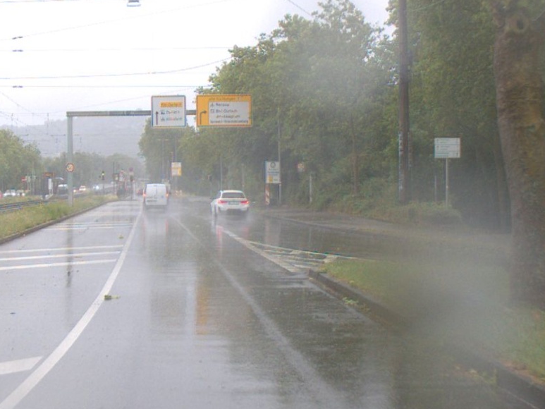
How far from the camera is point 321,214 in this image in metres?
74.2

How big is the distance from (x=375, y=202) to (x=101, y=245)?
2432 cm

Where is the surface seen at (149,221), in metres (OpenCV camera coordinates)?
(-8.02, 1.05, 73.83)

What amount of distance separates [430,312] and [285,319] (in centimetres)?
6154

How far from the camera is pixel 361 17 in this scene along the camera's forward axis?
205 feet

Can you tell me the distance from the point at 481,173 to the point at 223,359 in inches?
866

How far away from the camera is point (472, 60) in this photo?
174 ft

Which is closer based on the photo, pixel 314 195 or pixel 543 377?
pixel 543 377

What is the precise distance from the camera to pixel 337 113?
70127mm

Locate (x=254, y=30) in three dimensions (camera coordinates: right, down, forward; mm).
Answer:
(-1169, -10691, 73462)

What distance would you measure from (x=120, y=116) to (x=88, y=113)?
6.97ft

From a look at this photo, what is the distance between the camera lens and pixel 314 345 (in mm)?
73952

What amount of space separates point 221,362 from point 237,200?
17.9 meters

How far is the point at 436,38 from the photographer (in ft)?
174

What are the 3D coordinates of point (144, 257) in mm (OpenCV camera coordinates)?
(-8365, 3238, 73696)

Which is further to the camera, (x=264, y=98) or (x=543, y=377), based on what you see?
(x=264, y=98)

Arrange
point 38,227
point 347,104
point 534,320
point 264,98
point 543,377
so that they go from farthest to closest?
point 264,98 → point 347,104 → point 38,227 → point 534,320 → point 543,377

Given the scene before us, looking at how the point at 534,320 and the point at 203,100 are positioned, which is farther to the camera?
the point at 203,100

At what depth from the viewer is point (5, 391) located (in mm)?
8798

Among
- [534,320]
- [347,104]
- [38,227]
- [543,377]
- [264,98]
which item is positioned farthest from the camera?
[264,98]

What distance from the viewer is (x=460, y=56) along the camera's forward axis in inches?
1918

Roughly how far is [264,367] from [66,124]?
64.6ft

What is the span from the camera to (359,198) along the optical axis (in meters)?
61.2
